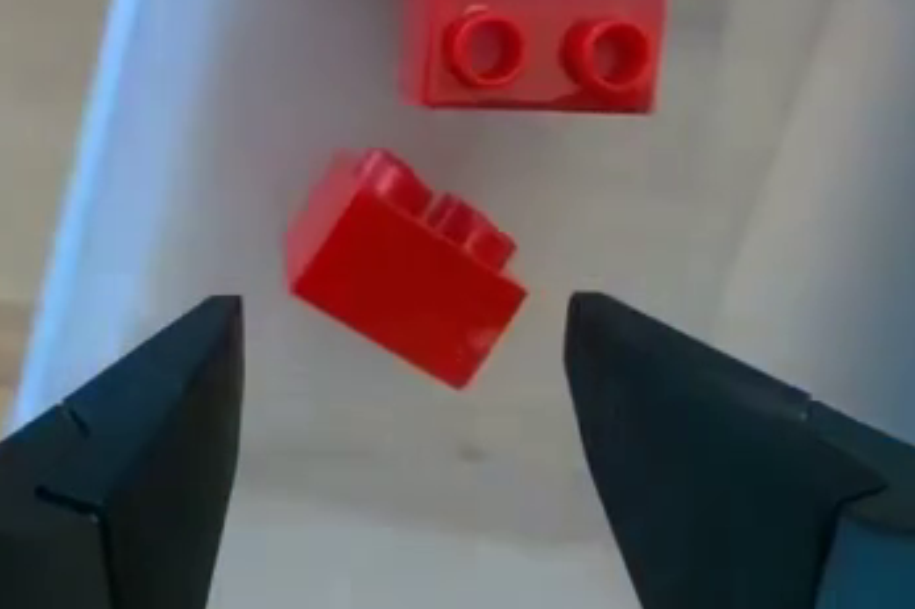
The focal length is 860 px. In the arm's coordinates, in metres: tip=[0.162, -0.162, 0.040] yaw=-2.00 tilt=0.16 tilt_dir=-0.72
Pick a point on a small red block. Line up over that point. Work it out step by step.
Small red block: at (407, 267)
Spot straight below the gripper: (409, 286)
Offset right in the image ≈ -0.001 m
Offset up in the image ≈ 0.003 m
Image right, in the arm's axes = (cos(yaw), sin(yaw)) = (cos(-2.00), sin(-2.00)) = (-0.416, -0.909)
Image up, in the arm's axes = (-sin(yaw), cos(yaw)) = (0.909, -0.416)
Move = offset right * image right + offset up * image up = -0.001 * (-0.416, -0.909) + 0.003 * (0.909, -0.416) = (0.003, 0.000) m
New position = tip + move = (0.162, -0.162) + (0.003, 0.000) = (0.165, -0.162) m
Distance to move = sqrt(0.003^2 + 0.000^2) = 0.003 m
Lined up before moving (within 0.02 m)? 0.003 < 0.02, so yes
